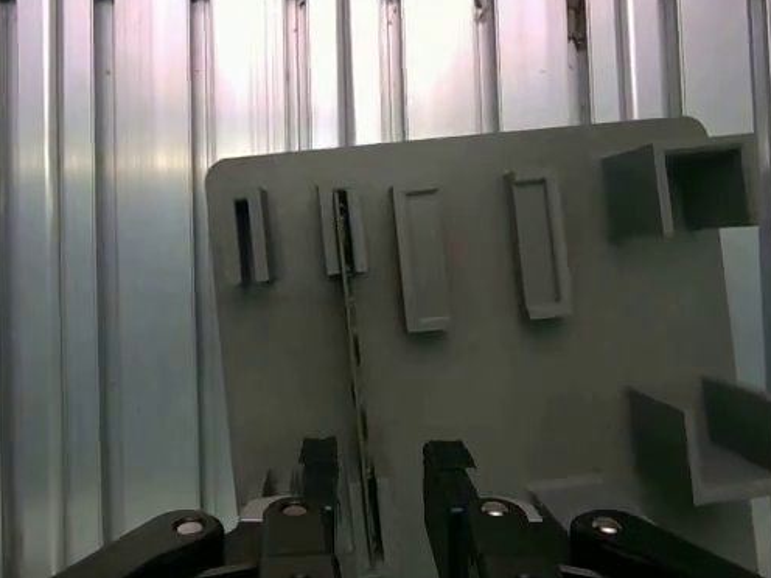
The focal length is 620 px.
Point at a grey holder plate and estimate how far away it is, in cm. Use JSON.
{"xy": [518, 303], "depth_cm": 24.5}
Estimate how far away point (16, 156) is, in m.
0.253
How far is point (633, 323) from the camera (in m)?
0.247
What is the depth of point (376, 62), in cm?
25.7
